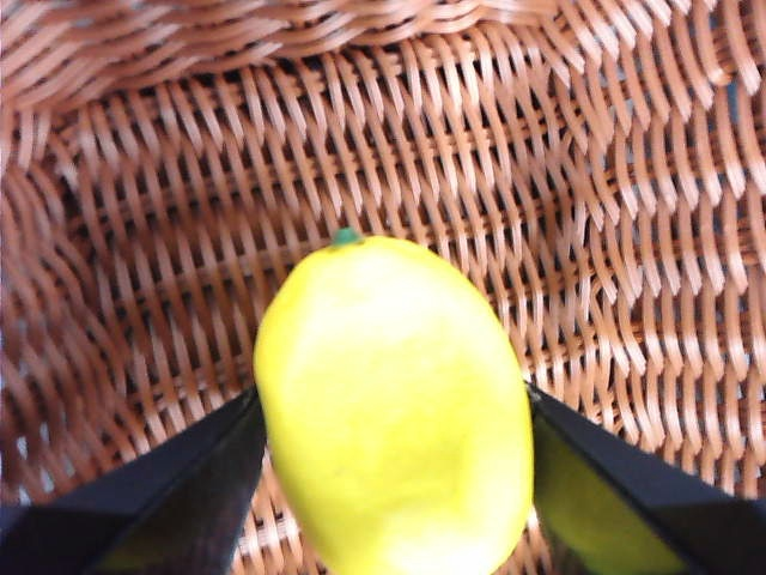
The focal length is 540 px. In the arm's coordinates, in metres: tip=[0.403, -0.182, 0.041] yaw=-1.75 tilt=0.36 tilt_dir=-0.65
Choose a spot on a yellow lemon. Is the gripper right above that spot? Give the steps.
Yellow lemon: pixel (394, 418)
Where the gripper would land: (391, 398)
Gap right in the image ≈ -0.005 m
Gap up in the image ≈ 0.004 m
Image right, in the arm's axes = (cos(yaw), sin(yaw)) = (cos(-1.75), sin(-1.75)) = (-0.178, -0.984)
Image up, in the arm's axes = (-sin(yaw), cos(yaw)) = (0.984, -0.178)
Move = gap right * image right + gap up * image up = -0.005 * (-0.178, -0.984) + 0.004 * (0.984, -0.178) = (0.005, 0.004) m
Target = tip + move = (0.403, -0.182) + (0.005, 0.004) = (0.408, -0.178) m
Distance to move = sqrt(0.005^2 + 0.004^2) = 0.006 m
Lined up (within 0.02 m)? 0.006 < 0.02, so yes
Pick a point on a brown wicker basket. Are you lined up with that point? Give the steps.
Brown wicker basket: pixel (537, 181)
Where the gripper would land: (391, 398)
Gap right in the image ≈ 0.047 m
Gap up in the image ≈ 0.057 m
Image right, in the arm's axes = (cos(yaw), sin(yaw)) = (cos(-1.75), sin(-1.75)) = (-0.178, -0.984)
Image up, in the arm's axes = (-sin(yaw), cos(yaw)) = (0.984, -0.178)
Move = gap right * image right + gap up * image up = 0.047 * (-0.178, -0.984) + 0.057 * (0.984, -0.178) = (0.048, -0.056) m
Target = tip + move = (0.403, -0.182) + (0.048, -0.056) = (0.451, -0.238) m
Distance to move = sqrt(0.048^2 + (-0.056)^2) = 0.074 m
Lined up (within 0.02 m)? 0.074 >= 0.02, so no
